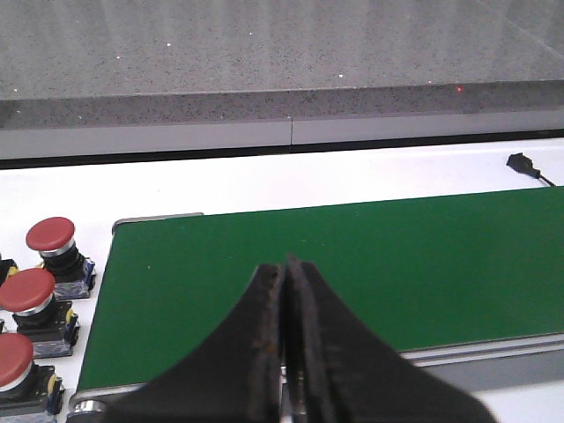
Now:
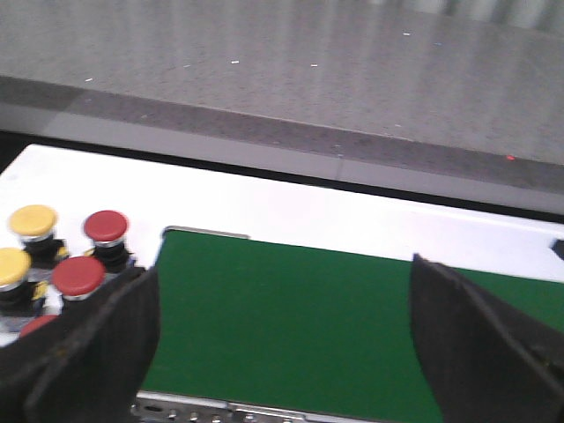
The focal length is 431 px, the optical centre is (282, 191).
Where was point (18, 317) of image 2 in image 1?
out of view
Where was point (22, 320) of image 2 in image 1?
out of view
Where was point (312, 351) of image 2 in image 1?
hidden
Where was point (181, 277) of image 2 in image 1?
[138, 264]
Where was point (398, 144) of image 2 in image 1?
[343, 94]
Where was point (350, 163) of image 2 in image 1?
[301, 123]
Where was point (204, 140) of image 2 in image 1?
[150, 129]
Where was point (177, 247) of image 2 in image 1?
[128, 239]
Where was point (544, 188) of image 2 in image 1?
[494, 110]
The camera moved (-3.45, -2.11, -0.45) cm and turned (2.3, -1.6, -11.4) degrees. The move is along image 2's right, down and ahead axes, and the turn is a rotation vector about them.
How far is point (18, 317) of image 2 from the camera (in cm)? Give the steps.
In image 1: out of view, so can't triangulate
Depth ≈ 35.7 cm
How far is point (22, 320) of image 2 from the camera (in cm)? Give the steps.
In image 1: out of view, so can't triangulate
Depth ≈ 36.0 cm
